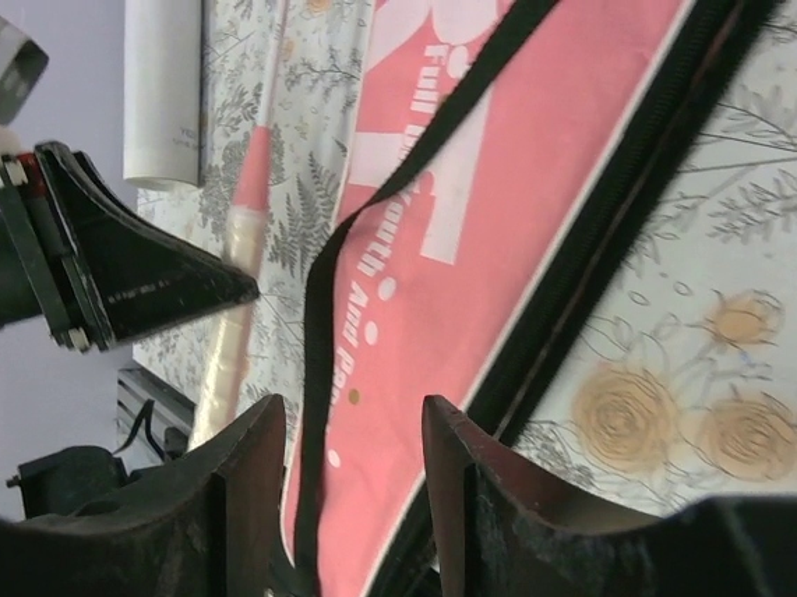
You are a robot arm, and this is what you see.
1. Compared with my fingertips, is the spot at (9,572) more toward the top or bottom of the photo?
bottom
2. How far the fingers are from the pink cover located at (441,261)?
0.113 metres
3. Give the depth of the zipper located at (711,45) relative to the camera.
0.170 metres
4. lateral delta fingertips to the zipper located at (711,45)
right: 0.114 metres
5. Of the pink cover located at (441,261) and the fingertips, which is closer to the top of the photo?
the pink cover located at (441,261)
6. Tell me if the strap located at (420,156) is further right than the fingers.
yes
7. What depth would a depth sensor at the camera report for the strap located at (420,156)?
0.254 metres
